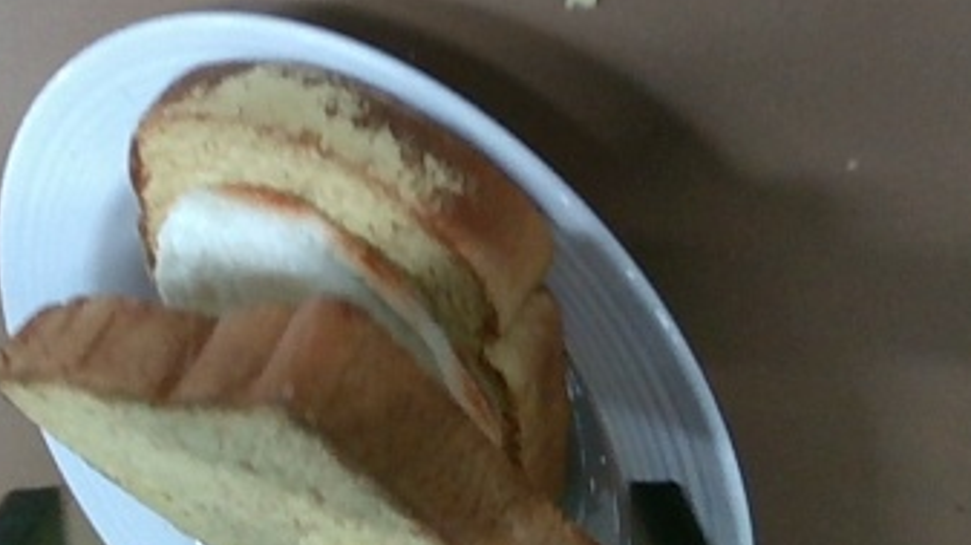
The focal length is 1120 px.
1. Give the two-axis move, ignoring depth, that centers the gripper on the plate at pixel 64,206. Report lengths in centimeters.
8.3 centimeters to the left and 1.8 centimeters up, then it's aligned.
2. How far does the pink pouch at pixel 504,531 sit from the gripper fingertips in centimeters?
No pink pouch in view, so I can't say.
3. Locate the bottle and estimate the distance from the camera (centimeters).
This image doesn't seem to have a bottle in it.
